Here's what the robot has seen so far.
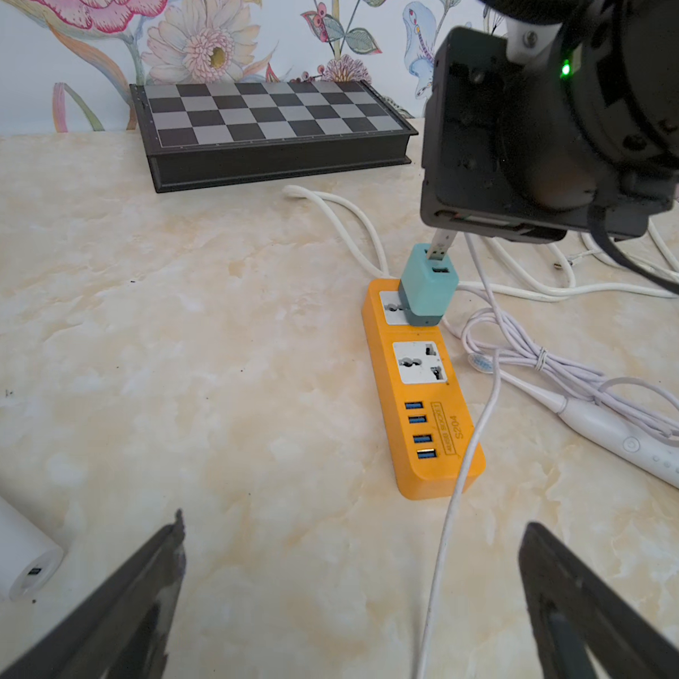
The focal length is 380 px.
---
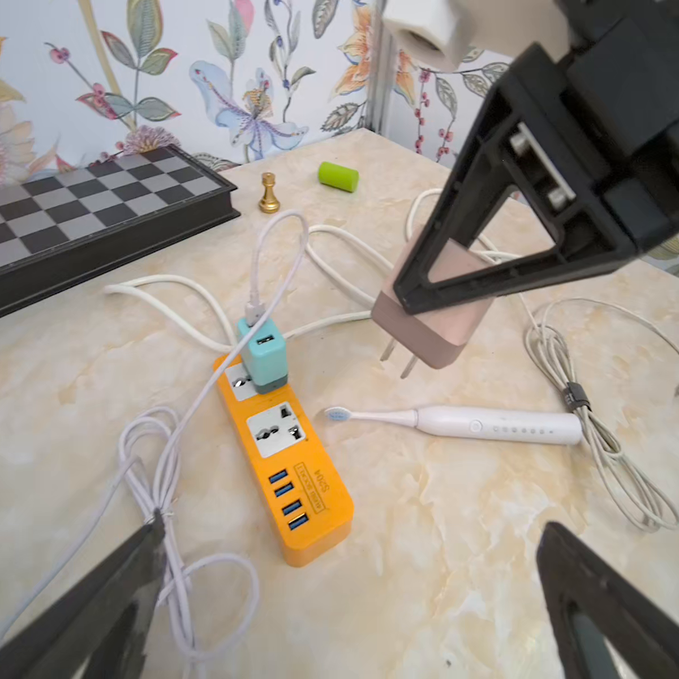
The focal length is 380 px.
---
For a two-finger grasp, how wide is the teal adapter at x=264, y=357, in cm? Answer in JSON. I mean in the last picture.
{"estimate_cm": 3.1}

